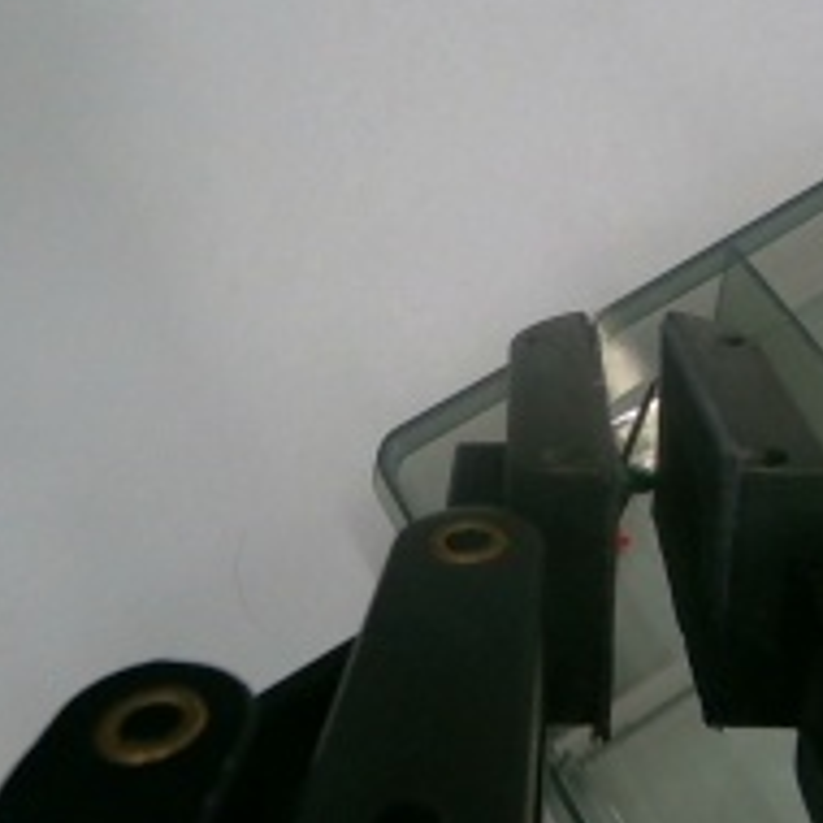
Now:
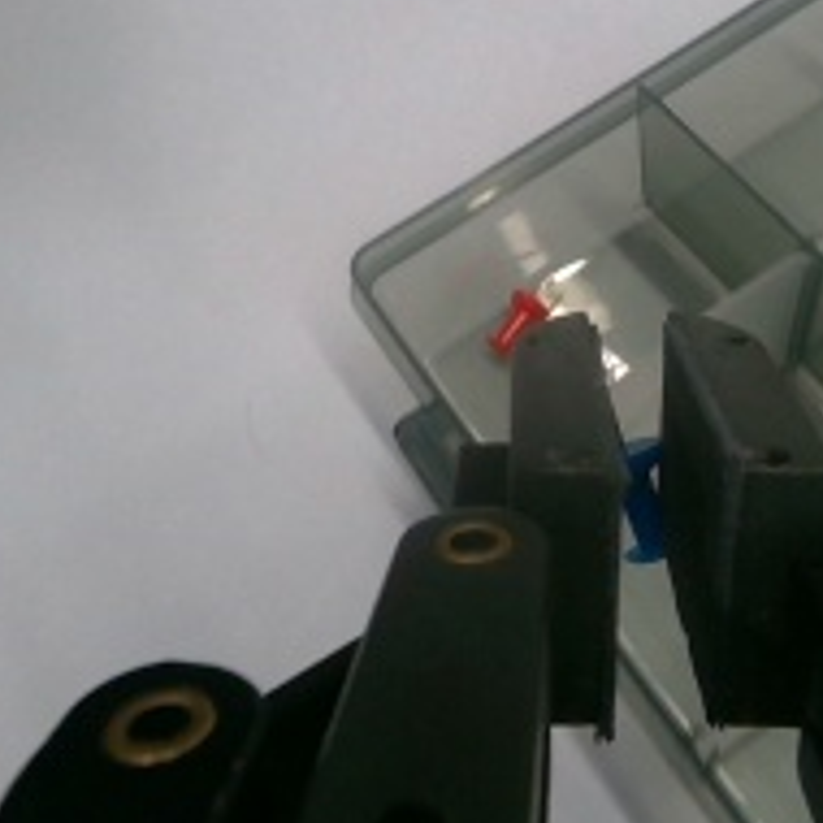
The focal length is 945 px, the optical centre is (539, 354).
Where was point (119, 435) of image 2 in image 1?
[79, 571]
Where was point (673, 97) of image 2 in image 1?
[760, 254]
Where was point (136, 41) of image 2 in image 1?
[129, 77]
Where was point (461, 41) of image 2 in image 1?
[503, 118]
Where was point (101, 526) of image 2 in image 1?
[51, 685]
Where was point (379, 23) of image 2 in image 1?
[409, 86]
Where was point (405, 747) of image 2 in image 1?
on the gripper
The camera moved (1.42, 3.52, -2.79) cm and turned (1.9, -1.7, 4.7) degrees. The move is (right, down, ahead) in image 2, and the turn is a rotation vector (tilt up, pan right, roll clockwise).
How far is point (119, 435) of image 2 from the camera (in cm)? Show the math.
In image 1: (79, 571)
Lens distortion: small
With the camera's turn undone = (79, 571) rotated by (-1.9, 1.7, -4.7) degrees = (130, 637)
Parallax in y = 637 − 435 = 202 px
Pixels from centre = 637 − 354 = 283 px
Depth = (focal length × move down − pixels from centre × move ahead) ÷ parallax = (945 × 3.52 − 283 × (-2.79)) ÷ 202 = (3326.4 − (-789.57)) ÷ 202 = 4115.97 ÷ 202 = 20.4 cm
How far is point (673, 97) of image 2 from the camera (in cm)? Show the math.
In image 1: (760, 254)
Lens distortion: small
With the camera's turn undone = (760, 254) rotated by (-1.9, 1.7, -4.7) degrees = (781, 266)
Parallax in y = 266 − 97 = 169 px
Pixels from centre = 266 − 354 = -88 px
Depth = (focal length × move down − pixels from centre × move ahead) ÷ parallax = (945 × 3.52 − (-88) × (-2.79)) ÷ 169 = (3326.4 − 245.52) ÷ 169 = 3080.88 ÷ 169 = 18.2 cm
